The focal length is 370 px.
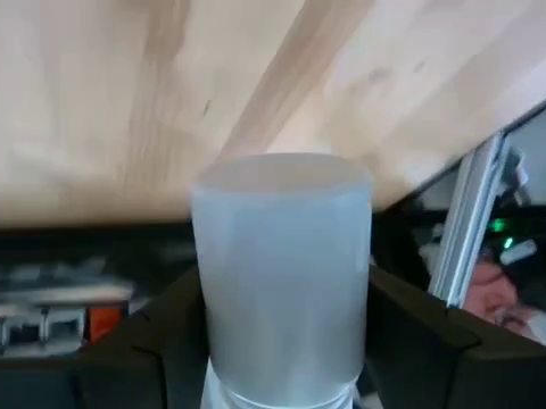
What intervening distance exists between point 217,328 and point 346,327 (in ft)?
0.09

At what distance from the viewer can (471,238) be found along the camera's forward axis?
11.39 inches

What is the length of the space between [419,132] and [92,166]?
0.600ft

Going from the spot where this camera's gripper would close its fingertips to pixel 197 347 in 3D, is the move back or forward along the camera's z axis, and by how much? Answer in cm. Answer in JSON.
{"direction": "back", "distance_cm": 2.9}

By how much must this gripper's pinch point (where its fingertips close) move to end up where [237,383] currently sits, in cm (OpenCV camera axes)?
(-0.9, 1.9, -3.0)

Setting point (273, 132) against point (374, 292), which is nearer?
point (374, 292)

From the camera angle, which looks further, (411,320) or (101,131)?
(101,131)

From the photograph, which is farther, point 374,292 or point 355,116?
point 355,116

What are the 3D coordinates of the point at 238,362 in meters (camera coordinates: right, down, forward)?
(-0.007, 0.034, 0.077)

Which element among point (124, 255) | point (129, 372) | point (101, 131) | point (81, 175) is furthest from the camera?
point (124, 255)

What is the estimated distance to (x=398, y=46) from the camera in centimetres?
15.4

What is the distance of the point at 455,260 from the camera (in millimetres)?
293

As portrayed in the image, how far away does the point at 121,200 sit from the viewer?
0.20 metres

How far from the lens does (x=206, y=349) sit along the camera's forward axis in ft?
0.29

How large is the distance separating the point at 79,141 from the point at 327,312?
0.422ft

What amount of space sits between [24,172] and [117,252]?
77 millimetres

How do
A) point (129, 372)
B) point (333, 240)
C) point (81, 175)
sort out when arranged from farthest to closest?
1. point (81, 175)
2. point (333, 240)
3. point (129, 372)

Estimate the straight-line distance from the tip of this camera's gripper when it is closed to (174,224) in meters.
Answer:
0.15

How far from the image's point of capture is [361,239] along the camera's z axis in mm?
76

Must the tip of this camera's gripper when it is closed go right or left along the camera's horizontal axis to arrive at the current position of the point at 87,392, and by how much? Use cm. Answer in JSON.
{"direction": "left", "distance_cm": 2.0}

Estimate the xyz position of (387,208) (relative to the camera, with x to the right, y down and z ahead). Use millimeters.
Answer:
(102, 4, 339)

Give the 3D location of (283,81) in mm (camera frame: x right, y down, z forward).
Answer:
(4, -51, 153)

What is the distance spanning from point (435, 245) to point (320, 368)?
0.26 meters

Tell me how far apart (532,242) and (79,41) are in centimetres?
51.9

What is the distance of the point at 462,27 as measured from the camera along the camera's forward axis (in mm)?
155

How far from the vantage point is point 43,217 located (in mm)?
192

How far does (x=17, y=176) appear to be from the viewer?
0.514ft
